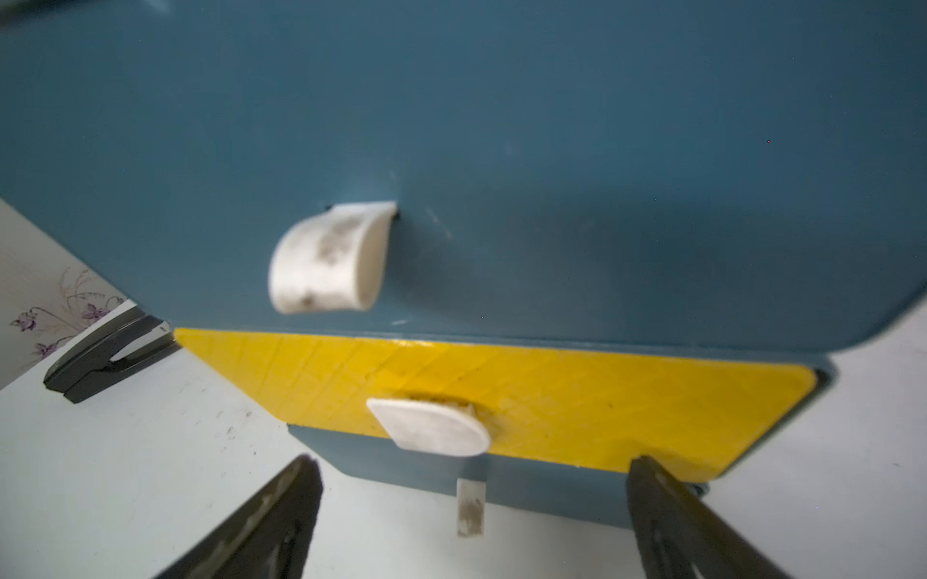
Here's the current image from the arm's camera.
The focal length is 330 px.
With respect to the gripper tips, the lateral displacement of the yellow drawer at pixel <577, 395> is 29 mm right.
